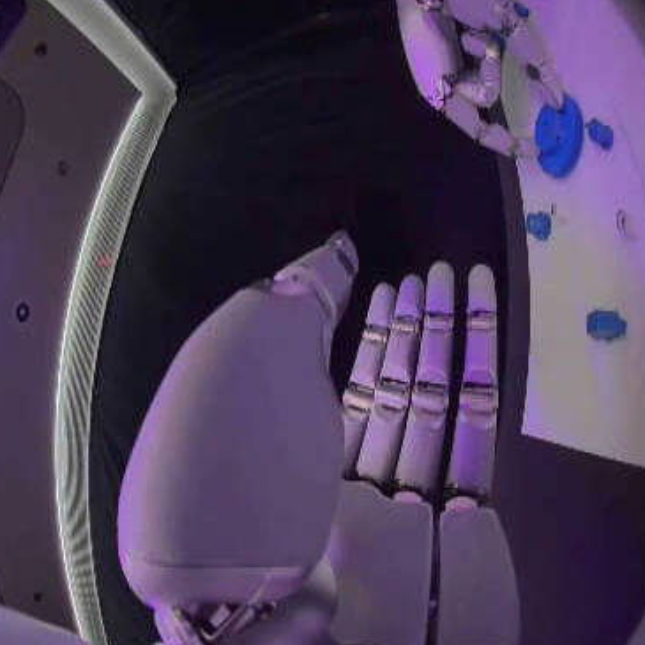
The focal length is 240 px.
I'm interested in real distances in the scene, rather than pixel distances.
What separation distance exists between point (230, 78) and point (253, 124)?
1.763ft

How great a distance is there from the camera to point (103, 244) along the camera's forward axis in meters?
0.858

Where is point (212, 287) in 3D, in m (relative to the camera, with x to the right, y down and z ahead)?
(-0.343, -0.092, 0.704)

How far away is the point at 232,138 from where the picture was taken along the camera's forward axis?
0.873 metres

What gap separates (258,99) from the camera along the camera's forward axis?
0.896 meters

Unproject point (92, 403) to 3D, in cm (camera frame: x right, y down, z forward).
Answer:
(-108.1, 29.6, 77.7)

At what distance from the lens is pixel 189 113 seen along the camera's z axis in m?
1.077

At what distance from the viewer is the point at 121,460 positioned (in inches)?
26.58

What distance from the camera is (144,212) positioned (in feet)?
3.098

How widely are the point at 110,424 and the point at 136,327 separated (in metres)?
0.365

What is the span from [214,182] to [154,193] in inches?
17.32

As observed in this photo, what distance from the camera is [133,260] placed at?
0.873m

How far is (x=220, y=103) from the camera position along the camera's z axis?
3.263ft

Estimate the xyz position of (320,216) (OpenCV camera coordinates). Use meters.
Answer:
(-0.003, -0.247, 0.675)

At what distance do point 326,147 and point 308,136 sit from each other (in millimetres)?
90

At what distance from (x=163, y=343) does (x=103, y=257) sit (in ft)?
2.085

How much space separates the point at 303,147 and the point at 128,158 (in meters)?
1.093

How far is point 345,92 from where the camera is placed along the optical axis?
2.488ft
